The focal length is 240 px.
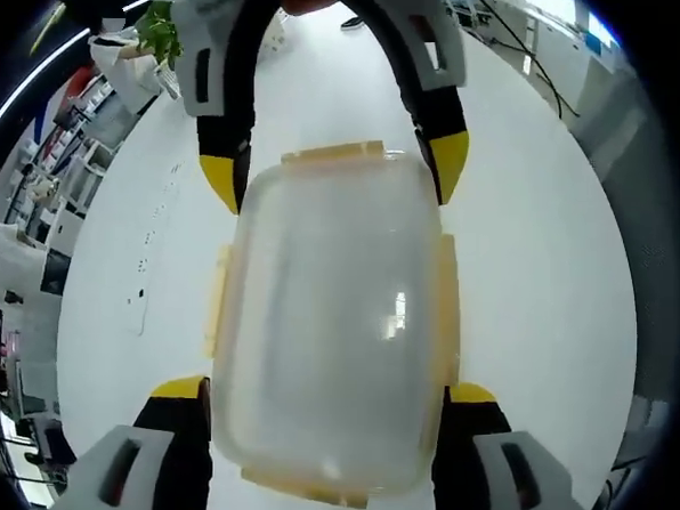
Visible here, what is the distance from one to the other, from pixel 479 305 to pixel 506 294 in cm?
2.4

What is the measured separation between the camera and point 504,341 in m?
0.132

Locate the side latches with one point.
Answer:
(448,313)

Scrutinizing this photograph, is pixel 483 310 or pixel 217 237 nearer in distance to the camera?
pixel 483 310

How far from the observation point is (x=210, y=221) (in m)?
0.235

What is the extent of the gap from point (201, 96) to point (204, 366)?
20.6cm

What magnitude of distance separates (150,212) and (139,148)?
1.223ft

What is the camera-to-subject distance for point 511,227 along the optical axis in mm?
160

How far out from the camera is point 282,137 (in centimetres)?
25.8

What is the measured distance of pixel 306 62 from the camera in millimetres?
346

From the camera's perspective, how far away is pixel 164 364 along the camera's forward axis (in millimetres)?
184

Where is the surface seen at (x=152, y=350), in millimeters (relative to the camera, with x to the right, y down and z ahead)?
(-210, 105, 194)

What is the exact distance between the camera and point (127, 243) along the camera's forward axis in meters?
0.281

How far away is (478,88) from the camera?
23.2 centimetres

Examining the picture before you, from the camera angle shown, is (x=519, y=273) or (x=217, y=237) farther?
(x=217, y=237)

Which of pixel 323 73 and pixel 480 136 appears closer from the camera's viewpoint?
pixel 480 136

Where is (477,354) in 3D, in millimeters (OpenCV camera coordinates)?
(94, 65, 135)

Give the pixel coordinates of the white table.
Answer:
(535, 284)

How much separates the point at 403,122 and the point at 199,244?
0.832 feet
